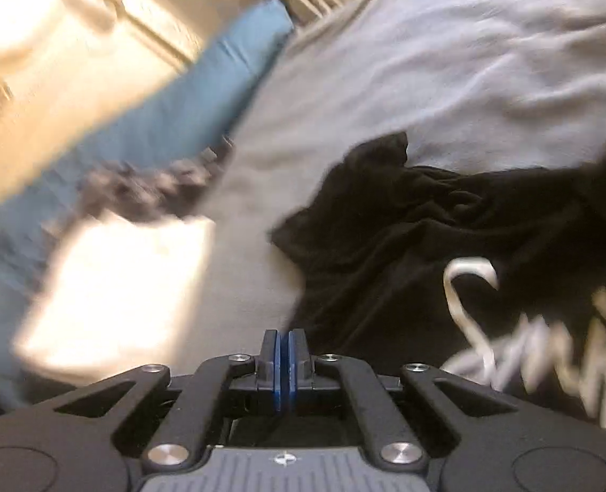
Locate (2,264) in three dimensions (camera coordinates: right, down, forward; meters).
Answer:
(-0.629, 0.042, 0.668)

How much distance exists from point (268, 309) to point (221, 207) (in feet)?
0.927

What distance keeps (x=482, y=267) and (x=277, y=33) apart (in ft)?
3.015

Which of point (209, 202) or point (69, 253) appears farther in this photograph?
point (209, 202)

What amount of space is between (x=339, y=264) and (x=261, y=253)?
142 millimetres

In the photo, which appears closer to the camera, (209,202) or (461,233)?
(461,233)

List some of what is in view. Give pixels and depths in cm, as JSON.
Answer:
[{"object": "blue cloth", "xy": [161, 118], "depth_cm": 80.1}]

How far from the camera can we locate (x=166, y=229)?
58.2 cm

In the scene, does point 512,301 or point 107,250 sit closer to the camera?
point 512,301

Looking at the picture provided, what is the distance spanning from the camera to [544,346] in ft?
0.575

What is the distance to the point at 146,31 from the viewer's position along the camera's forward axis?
120.5cm

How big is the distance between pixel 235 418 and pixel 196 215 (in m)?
0.593

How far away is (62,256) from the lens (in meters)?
0.512

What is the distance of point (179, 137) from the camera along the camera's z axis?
748 mm

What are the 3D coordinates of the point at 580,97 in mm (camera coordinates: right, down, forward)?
(205, -108, 227)

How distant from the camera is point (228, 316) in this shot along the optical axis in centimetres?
42.3

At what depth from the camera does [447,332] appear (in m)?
0.225

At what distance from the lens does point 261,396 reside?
0.292 feet
